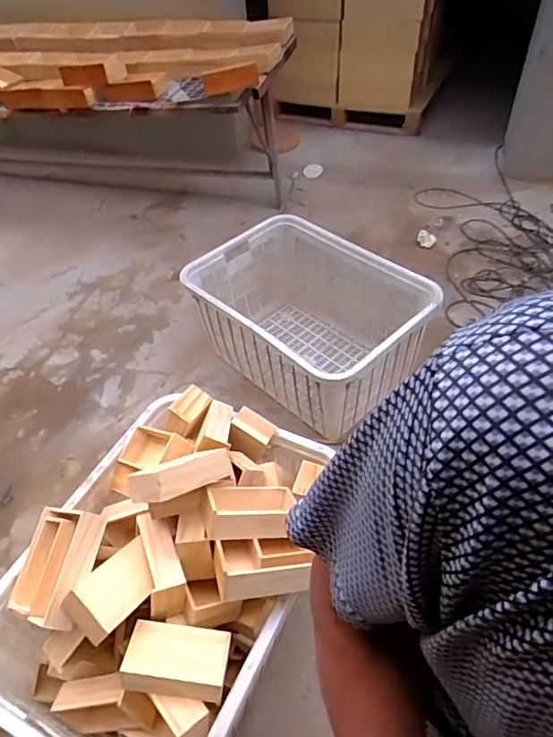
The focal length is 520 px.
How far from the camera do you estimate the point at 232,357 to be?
1971 mm

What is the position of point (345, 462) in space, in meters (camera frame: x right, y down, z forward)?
(0.042, 0.057, 0.317)

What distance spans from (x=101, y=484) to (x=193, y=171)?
1.810m

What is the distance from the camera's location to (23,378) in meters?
2.094

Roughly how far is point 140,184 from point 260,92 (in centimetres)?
91.6

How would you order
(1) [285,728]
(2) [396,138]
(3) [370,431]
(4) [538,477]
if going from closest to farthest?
(4) [538,477] → (3) [370,431] → (1) [285,728] → (2) [396,138]

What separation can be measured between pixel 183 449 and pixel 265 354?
2.103 feet

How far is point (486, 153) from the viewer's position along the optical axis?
242.2 centimetres

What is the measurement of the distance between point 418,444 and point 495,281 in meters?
2.030

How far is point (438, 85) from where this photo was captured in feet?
7.566

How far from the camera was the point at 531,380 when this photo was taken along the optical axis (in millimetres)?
191

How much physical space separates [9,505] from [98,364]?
619 mm

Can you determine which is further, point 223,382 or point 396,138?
point 396,138

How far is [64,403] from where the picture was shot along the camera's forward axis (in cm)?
197.7

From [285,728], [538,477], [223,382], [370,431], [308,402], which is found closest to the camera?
[538,477]

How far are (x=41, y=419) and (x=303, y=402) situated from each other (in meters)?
0.981

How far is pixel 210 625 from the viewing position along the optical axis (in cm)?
109.4

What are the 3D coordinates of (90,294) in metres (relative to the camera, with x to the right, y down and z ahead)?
(-0.841, -0.334, 2.373)

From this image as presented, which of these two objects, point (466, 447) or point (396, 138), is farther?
point (396, 138)

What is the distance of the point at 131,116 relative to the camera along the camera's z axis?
7.350 ft

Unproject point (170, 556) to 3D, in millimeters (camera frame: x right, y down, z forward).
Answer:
(-216, 383, 1065)

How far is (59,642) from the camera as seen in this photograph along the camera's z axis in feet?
3.489

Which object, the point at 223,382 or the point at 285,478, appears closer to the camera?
the point at 285,478
